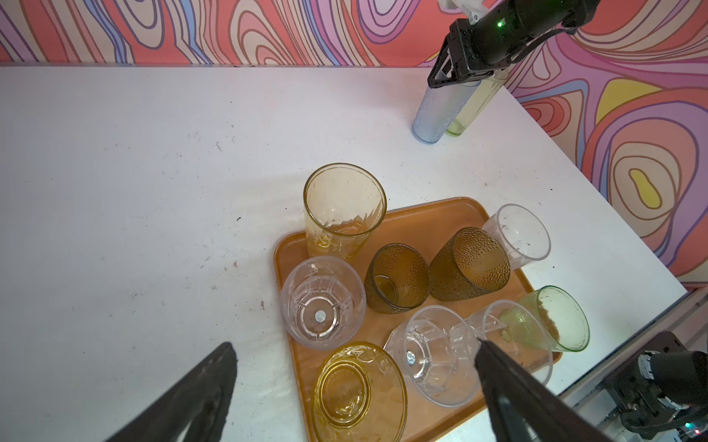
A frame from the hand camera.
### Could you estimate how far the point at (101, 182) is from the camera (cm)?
approximately 34.2 centimetres

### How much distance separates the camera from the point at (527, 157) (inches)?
approximately 23.6 inches

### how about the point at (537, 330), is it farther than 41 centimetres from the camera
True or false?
false

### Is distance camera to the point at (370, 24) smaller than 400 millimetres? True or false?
false

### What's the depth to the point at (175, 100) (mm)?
approximately 442 millimetres

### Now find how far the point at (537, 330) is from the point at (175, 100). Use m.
approximately 0.638 metres

